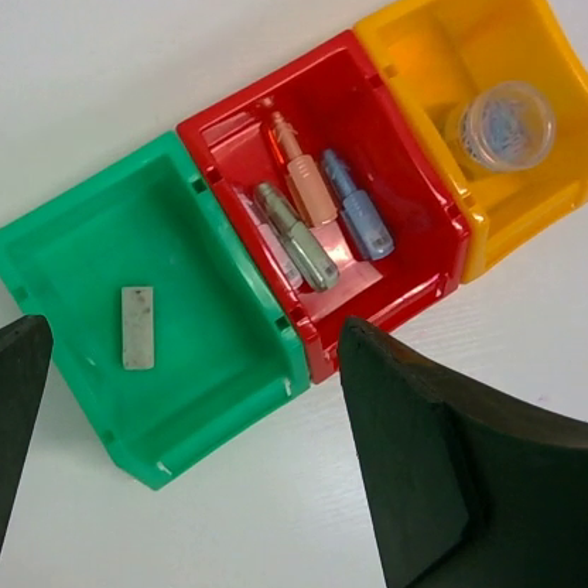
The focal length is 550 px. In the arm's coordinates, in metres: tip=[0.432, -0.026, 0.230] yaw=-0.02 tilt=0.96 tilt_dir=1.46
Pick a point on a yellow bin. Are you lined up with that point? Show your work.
Yellow bin: at (481, 28)
Where the gripper would land if lowered vertically: (162, 312)
Error right in the picture ~ 0.214 m
Error up in the picture ~ 0.191 m
Picture right, in the arm's axes = (cos(yaw), sin(yaw)) = (cos(-0.02), sin(-0.02)) = (1.000, -0.020)
Picture up, in the arm's axes = (-sin(yaw), cos(yaw)) = (0.020, 1.000)
Move = error right * picture right + error up * picture up = 0.214 * (1.000, -0.020) + 0.191 * (0.020, 1.000) = (0.218, 0.187) m
Goal = tip + move = (0.432, -0.026) + (0.218, 0.187) = (0.650, 0.161) m
Length of the move = sqrt(0.218**2 + 0.187**2) = 0.287 m
Lined up (within 0.02 m)? 0.287 >= 0.02, so no
